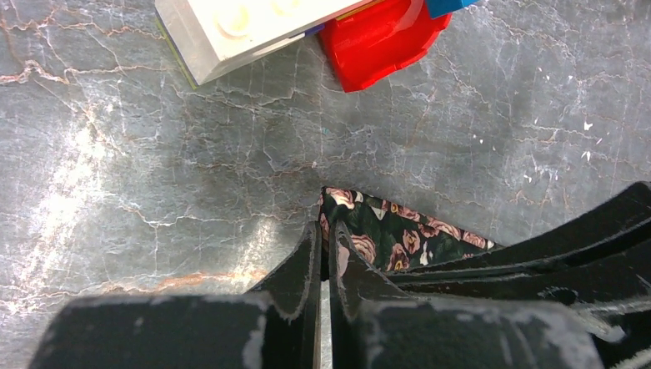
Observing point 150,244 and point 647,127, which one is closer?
point 150,244

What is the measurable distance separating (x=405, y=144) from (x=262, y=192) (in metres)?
0.090

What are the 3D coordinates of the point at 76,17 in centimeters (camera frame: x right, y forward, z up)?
(-9.8, 14.1, 6.5)

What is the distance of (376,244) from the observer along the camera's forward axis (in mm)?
184

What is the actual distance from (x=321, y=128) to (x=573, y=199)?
0.234m

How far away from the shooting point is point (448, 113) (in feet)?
0.735

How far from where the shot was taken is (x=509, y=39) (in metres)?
0.237

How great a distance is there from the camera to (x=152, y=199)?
16.2 cm

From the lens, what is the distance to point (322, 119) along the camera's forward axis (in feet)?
0.625

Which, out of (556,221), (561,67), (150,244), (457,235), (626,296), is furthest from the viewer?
(556,221)

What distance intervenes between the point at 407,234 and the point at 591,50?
0.219 m

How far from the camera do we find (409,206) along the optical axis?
0.223 metres

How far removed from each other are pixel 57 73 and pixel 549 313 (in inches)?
6.90

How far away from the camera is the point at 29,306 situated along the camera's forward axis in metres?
0.149

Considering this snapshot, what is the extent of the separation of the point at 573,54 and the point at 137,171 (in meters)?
0.305

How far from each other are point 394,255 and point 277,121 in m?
0.093

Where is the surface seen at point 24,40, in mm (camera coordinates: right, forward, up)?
(-113, 136, 54)

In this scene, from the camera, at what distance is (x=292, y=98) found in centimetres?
18.2

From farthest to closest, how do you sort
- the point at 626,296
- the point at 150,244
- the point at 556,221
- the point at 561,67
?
the point at 556,221 > the point at 561,67 > the point at 150,244 > the point at 626,296

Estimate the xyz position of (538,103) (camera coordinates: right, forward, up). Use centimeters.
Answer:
(15.5, 25.8, 5.9)

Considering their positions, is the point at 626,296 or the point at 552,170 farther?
the point at 552,170

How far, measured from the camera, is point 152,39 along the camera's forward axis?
0.502ft

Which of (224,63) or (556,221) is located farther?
(556,221)
